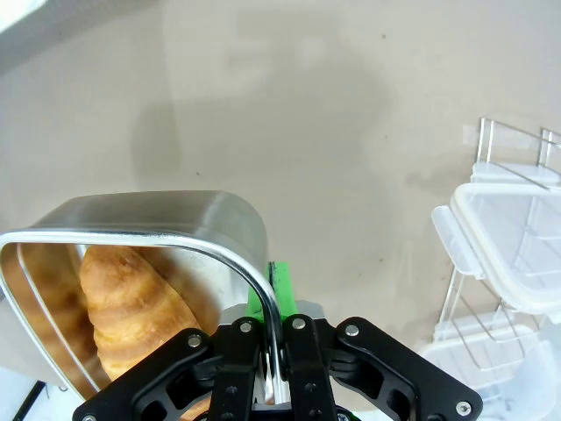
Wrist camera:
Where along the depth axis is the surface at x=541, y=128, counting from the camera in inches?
9.4
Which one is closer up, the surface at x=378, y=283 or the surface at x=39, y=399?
surface at x=378, y=283
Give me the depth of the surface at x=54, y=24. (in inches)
8.3
